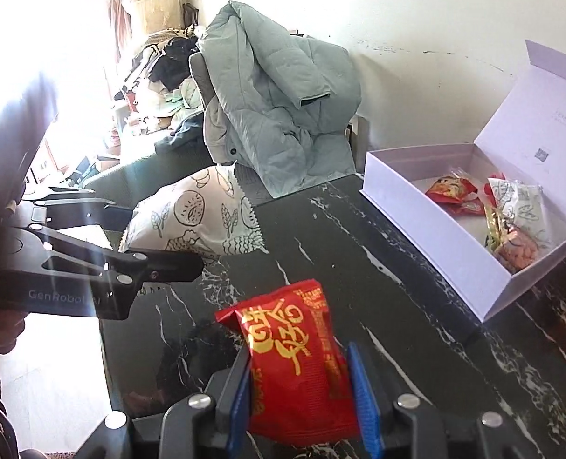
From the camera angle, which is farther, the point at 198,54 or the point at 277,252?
the point at 198,54

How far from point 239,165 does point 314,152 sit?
0.795 feet

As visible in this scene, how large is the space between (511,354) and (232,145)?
786 millimetres

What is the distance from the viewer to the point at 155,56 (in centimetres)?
178.1

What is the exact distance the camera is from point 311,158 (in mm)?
883

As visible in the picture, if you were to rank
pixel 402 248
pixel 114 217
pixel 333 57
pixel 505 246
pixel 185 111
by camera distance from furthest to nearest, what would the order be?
pixel 185 111 → pixel 333 57 → pixel 402 248 → pixel 505 246 → pixel 114 217

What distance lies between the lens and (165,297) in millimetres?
255

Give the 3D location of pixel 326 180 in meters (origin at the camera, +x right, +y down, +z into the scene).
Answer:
(0.124, -0.144, 0.820)

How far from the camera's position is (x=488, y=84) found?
1.537ft

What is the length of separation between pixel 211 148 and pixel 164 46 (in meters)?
1.72

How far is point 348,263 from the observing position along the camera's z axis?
0.27 metres

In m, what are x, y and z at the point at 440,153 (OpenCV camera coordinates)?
(0.226, -0.120, 0.366)

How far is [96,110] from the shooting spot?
2443 millimetres

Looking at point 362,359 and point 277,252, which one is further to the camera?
point 277,252

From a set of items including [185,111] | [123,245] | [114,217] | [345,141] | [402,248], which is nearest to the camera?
[123,245]

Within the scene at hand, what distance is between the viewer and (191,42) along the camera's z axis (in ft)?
5.86

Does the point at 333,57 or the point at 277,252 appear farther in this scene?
the point at 333,57

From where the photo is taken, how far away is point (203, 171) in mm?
191

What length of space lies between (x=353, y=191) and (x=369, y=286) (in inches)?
6.39

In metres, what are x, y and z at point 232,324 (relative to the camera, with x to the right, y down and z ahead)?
(-0.023, 0.041, 0.121)

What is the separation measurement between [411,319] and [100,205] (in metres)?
0.26

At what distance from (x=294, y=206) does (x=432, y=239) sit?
0.17 metres

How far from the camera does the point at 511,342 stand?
17.8cm
